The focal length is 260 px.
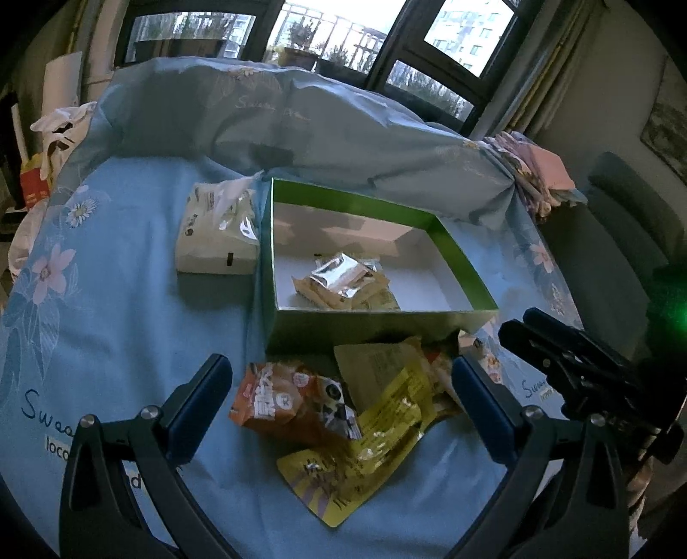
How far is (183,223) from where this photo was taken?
9.25 inches

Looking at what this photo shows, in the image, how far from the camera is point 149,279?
0.716ft

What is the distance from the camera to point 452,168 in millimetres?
616

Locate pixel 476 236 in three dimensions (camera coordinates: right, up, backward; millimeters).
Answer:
(332, 114, -596)

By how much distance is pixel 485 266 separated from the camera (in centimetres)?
51.0

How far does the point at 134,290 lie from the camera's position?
7.99 inches

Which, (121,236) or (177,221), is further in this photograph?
(177,221)

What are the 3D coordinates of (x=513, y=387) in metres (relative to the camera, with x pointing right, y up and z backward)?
(0.243, -0.152, -0.300)

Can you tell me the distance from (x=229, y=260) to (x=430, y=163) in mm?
553

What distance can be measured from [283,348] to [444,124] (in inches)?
62.33

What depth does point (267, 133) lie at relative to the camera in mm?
450

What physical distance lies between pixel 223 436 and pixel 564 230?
111.7cm

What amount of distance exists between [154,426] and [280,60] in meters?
1.317

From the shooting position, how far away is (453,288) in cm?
36.9

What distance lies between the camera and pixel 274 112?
17.19 inches

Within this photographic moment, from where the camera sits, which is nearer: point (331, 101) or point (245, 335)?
point (245, 335)

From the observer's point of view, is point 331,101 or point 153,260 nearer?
point 153,260

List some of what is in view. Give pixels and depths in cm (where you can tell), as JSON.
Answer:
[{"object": "white tissue pack", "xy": [217, 241], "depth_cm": 23.6}, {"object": "orange packet", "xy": [292, 402], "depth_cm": 16.8}, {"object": "blue floral cloth", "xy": [107, 301]}, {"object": "green-walled box", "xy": [374, 320], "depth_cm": 22.3}, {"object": "yellow packet", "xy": [369, 447], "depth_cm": 17.9}]
